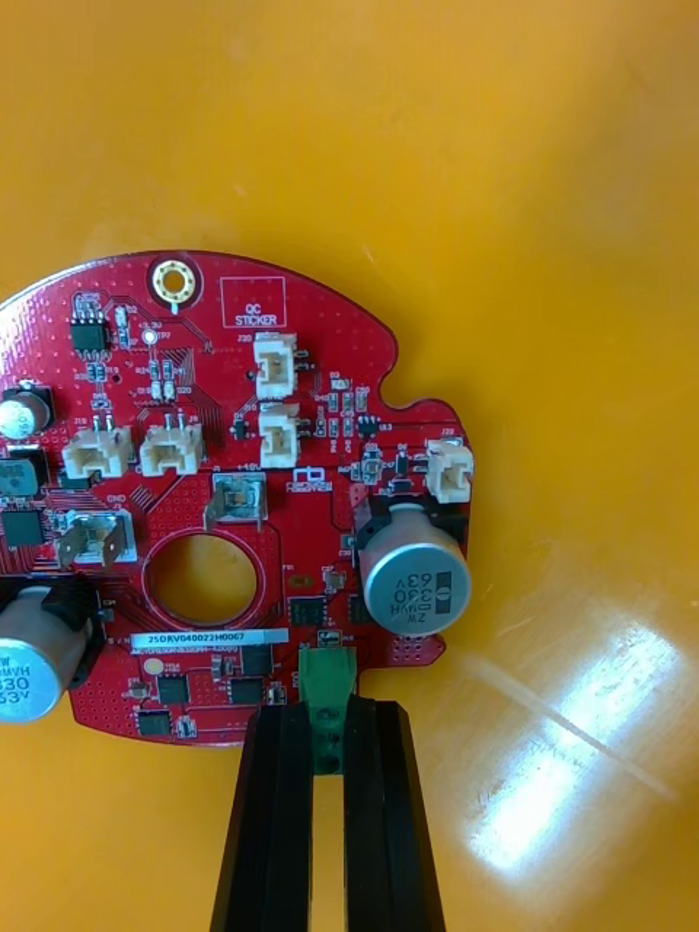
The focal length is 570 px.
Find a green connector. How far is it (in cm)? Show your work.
Location: (328, 682)
Opposite edges: (327, 647), (327, 773)
Size in pixels = 773 - 647 = 126 px
Physical size: about 2.1 cm
Distance = focal length * physical size / size in pixels = 570 * 2.1 / 126 = 9.5 cm
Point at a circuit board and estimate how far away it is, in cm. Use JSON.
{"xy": [219, 482], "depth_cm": 9.3}
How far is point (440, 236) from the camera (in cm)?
9.5
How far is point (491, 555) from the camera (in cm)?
10.5
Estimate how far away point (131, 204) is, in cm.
9.5
